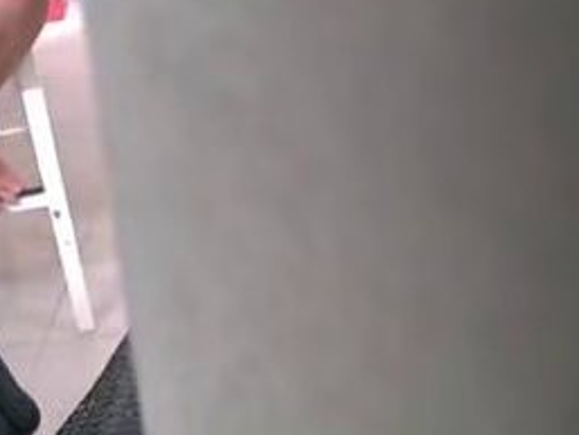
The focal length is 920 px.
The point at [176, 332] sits 6.1 cm from the camera.
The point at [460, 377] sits 5.4 cm from the camera.
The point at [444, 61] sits 4.7 cm from the camera.
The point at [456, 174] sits 4.9 cm from the camera.
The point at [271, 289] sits 5.6 cm from the camera.
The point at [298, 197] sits 5.3 cm from the camera.
